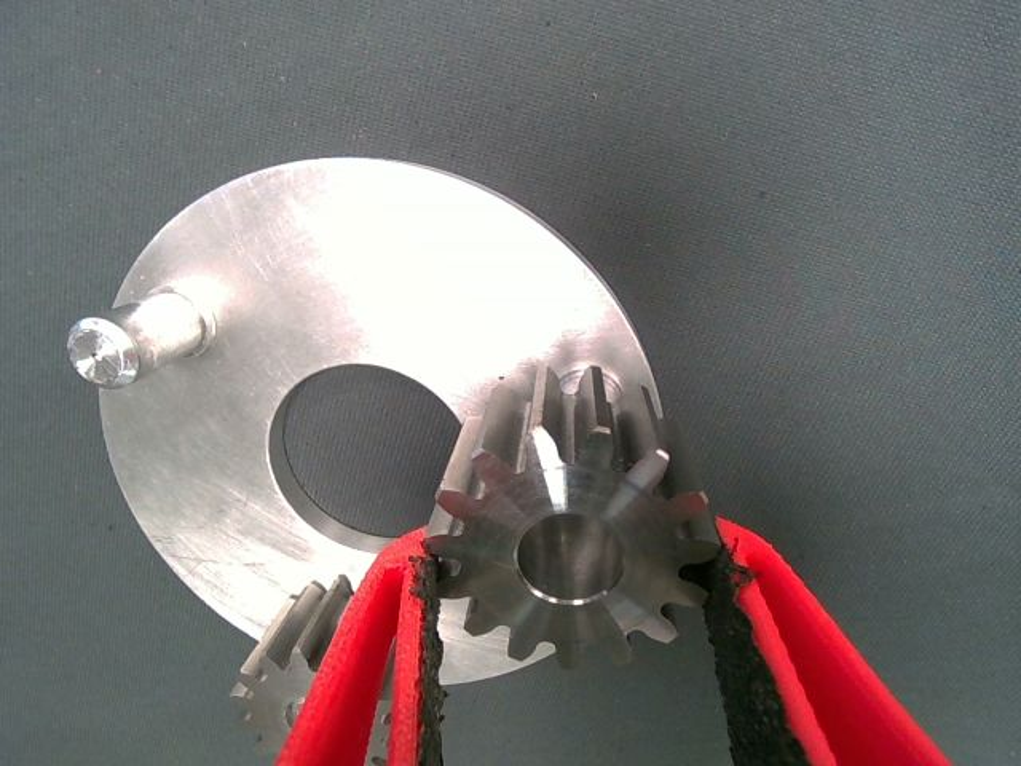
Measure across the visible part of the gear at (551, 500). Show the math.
Physical size ≈ 4.8 cm
Endpoints: (499, 386), (626, 660)
Apparent size = √((626 - 499)² + (660 - 386)²) = 302 px
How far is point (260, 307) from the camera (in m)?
0.136
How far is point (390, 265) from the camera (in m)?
0.130
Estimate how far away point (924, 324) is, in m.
0.130
